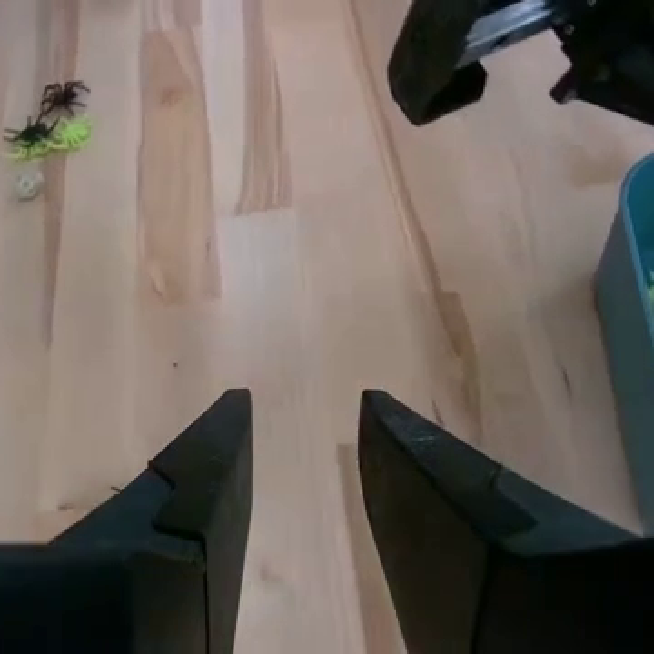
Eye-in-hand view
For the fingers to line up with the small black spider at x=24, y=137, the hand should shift 15.7 cm left.
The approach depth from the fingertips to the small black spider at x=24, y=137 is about 28.3 cm.
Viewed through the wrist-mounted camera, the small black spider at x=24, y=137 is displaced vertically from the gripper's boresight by 3.5 cm up.
